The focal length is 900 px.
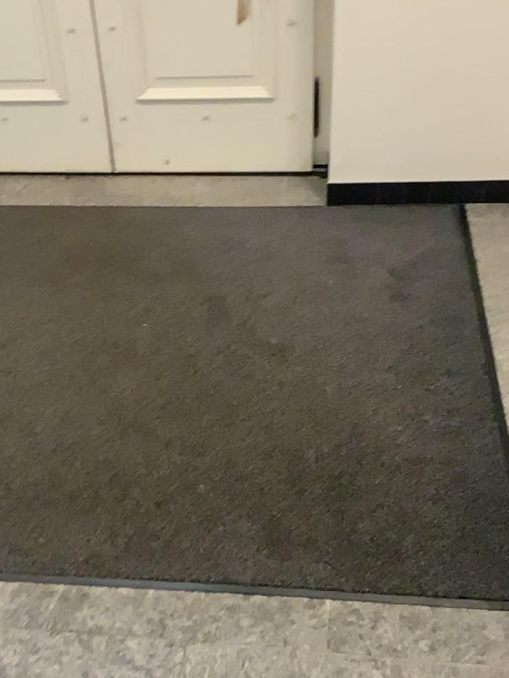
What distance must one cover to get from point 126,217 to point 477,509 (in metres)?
2.00

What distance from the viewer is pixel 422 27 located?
3223 mm

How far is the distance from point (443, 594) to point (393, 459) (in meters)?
0.46

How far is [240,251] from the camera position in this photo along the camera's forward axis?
10.9 ft

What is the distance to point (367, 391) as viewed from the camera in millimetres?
2597

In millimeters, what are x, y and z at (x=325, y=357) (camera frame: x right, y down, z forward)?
(214, 57, 2744)

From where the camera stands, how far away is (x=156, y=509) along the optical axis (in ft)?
7.27

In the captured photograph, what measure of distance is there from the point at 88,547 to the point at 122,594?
0.18m

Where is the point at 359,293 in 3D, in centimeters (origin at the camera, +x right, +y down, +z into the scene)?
(35, -15, 305)

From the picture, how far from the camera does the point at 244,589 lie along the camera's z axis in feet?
6.55

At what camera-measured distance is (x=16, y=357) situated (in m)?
2.79

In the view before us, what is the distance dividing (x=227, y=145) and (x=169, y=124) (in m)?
0.26

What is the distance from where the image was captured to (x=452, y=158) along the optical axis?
137 inches

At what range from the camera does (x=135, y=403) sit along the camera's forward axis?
2.58 metres

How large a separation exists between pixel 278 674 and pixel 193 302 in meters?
1.50

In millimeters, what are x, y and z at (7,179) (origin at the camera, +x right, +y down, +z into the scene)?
(-1074, -693, 3915)

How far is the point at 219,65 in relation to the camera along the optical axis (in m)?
3.64
